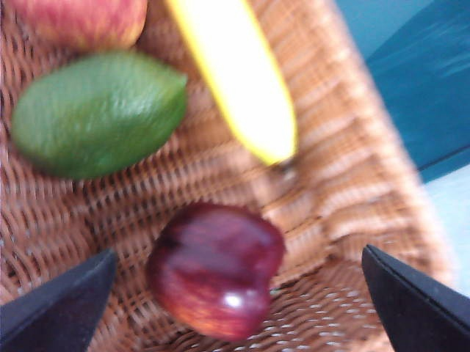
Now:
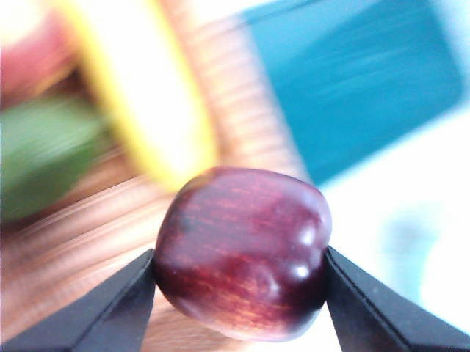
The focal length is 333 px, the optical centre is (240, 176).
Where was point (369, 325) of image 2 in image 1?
on the gripper
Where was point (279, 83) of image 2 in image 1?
[371, 59]
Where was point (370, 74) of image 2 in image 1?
out of view
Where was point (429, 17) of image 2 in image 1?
out of view
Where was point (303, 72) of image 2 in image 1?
[400, 47]
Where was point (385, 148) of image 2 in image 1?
out of view
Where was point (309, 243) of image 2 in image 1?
moved
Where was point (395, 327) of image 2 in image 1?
on the gripper
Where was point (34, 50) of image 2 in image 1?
out of view
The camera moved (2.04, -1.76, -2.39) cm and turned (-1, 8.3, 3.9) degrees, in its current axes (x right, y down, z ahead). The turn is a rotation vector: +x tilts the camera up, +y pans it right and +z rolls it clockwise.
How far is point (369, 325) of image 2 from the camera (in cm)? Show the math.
Same point in image 1: it moves with the camera, so can't triangulate
Depth ≈ 8.3 cm
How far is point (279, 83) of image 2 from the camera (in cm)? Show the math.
Same point in image 1: (371, 59)
Lens distortion: small
With the camera's turn undone = (371, 59) rotated by (1, -8.3, -3.9) degrees = (311, 51)
Parallax in x = 311 − 279 = 32 px
Pixels from centre = 311 − 240 = 71 px
Depth = (focal length × move right − pixels from centre × move ahead) ÷ parallax = (333 × 2.04 − 71 × (-2.39)) ÷ 32 = (679.32 − (-169.69)) ÷ 32 = 849.01 ÷ 32 = 26.5 cm
